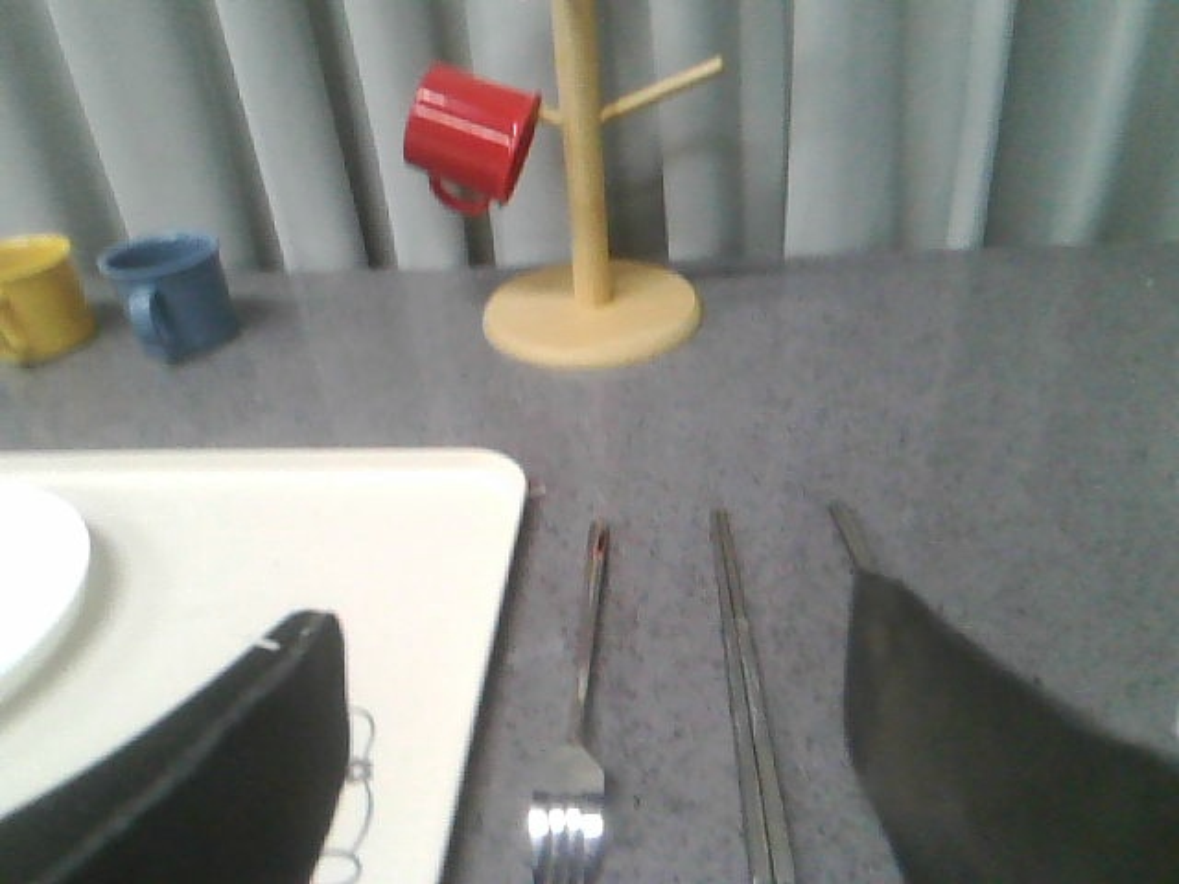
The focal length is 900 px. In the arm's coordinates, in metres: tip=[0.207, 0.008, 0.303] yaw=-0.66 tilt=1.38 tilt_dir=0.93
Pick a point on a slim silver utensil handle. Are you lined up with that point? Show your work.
Slim silver utensil handle: at (599, 533)
Going straight down, the gripper lands: below the picture
Gap right in the picture ≈ -0.018 m
Gap up in the picture ≈ 0.255 m
Picture right, in the arm's axes = (cos(yaw), sin(yaw)) = (cos(-0.66), sin(-0.66)) = (0.790, -0.613)
Picture up, in the arm's axes = (-sin(yaw), cos(yaw)) = (0.613, 0.790)
Move = gap right × picture right + gap up × picture up = -0.018 × (0.790, -0.613) + 0.255 × (0.613, 0.790) = (0.142, 0.212) m
Goal = tip + move = (0.207, 0.008) + (0.142, 0.212) = (0.349, 0.220) m
Distance to move = √(0.142² + 0.212²) = 0.255 m
Lined up (within 0.02 m)? 0.255 ≥ 0.02, so no
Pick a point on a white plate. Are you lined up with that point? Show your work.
White plate: at (43, 529)
Going straight down, the gripper lands: below the picture
Gap right in the picture ≈ -0.281 m
Gap up in the picture ≈ 0.262 m
Picture right, in the arm's axes = (cos(yaw), sin(yaw)) = (cos(-0.66), sin(-0.66)) = (0.790, -0.613)
Picture up, in the arm's axes = (-sin(yaw), cos(yaw)) = (0.613, 0.790)
Move = gap right × picture right + gap up × picture up = -0.281 × (0.790, -0.613) + 0.262 × (0.613, 0.790) = (-0.061, 0.379) m
Goal = tip + move = (0.207, 0.008) + (-0.061, 0.379) = (0.146, 0.387) m
Distance to move = √((-0.061)² + 0.379²) = 0.384 m
Lined up (within 0.02 m)? 0.384 ≥ 0.02, so no
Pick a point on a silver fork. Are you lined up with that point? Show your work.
Silver fork: at (566, 811)
Going straight down, the gripper lands: below the picture
Gap right in the picture ≈ -0.031 m
Gap up in the picture ≈ 0.114 m
Picture right, in the arm's axes = (cos(yaw), sin(yaw)) = (cos(-0.66), sin(-0.66)) = (0.790, -0.613)
Picture up, in the arm's axes = (-sin(yaw), cos(yaw)) = (0.613, 0.790)
Move = gap right × picture right + gap up × picture up = -0.031 × (0.790, -0.613) + 0.114 × (0.613, 0.790) = (0.045, 0.109) m
Goal = tip + move = (0.207, 0.008) + (0.045, 0.109) = (0.252, 0.117) m
Distance to move = √(0.045² + 0.109²) = 0.118 m
Lined up (within 0.02 m)? 0.118 ≥ 0.02, so no
